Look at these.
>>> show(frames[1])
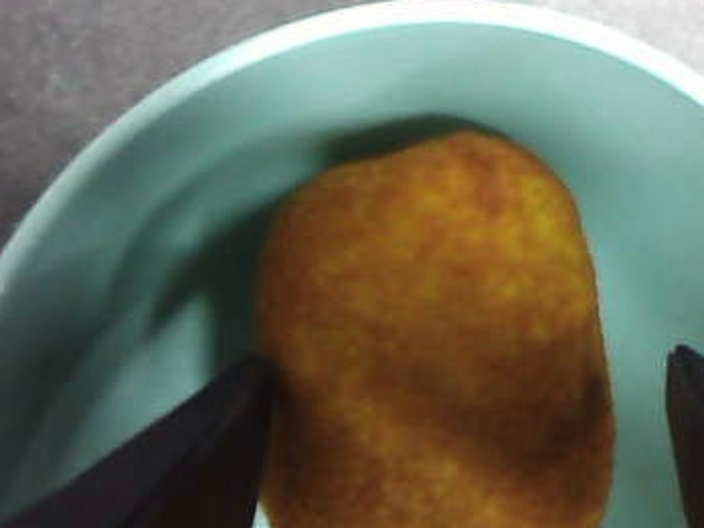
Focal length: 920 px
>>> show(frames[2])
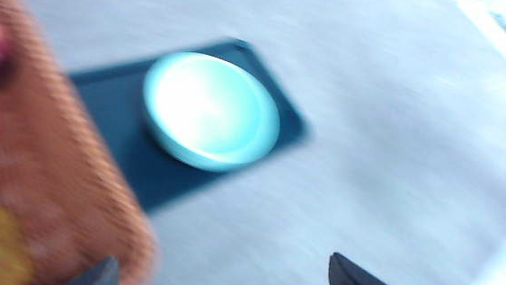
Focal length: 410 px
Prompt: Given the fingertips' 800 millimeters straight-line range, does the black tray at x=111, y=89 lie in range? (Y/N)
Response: Y

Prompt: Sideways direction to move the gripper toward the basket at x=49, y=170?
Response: Left

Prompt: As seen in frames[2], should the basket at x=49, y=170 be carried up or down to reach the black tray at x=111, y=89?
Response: Up

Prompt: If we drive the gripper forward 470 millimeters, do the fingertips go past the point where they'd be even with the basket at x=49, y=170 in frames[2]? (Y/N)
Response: Y

